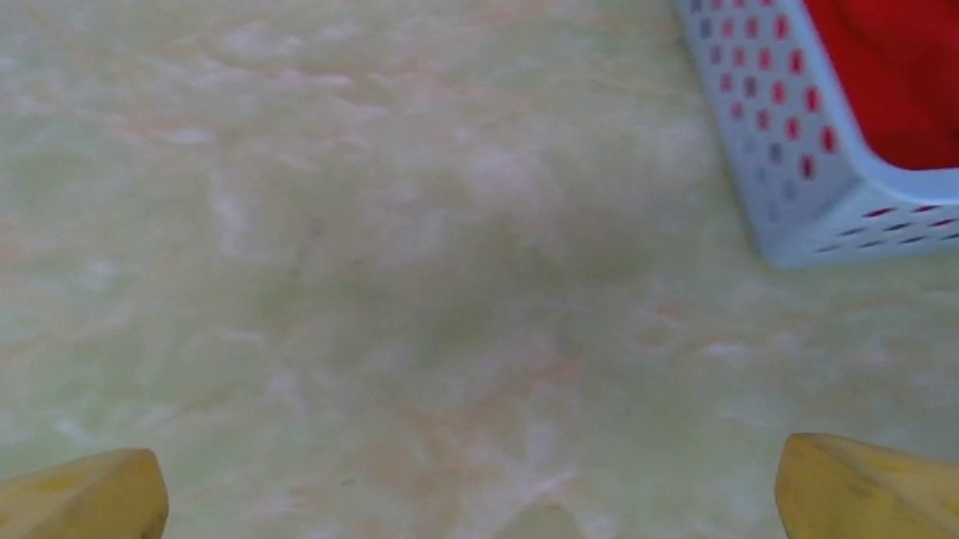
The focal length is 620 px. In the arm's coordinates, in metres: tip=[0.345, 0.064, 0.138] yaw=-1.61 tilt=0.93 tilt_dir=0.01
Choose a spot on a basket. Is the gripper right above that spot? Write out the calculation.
Basket: pixel (823, 199)
Spot straight below the gripper: (497, 520)
Error right in the picture ≈ 0.105 m
Error up in the picture ≈ 0.083 m
Picture right, in the arm's axes = (cos(yaw), sin(yaw)) = (cos(-1.61), sin(-1.61)) = (-0.039, -0.999)
Picture up, in the arm's axes = (-sin(yaw), cos(yaw)) = (0.999, -0.039)
Move = error right * picture right + error up * picture up = 0.105 * (-0.039, -0.999) + 0.083 * (0.999, -0.039) = (0.079, -0.108) m
New position = tip + move = (0.345, 0.064) + (0.079, -0.108) = (0.424, -0.044) m
Length of the move = sqrt(0.079^2 + (-0.108)^2) = 0.134 m
Lined up (within 0.02 m)? 0.134 >= 0.02, so no
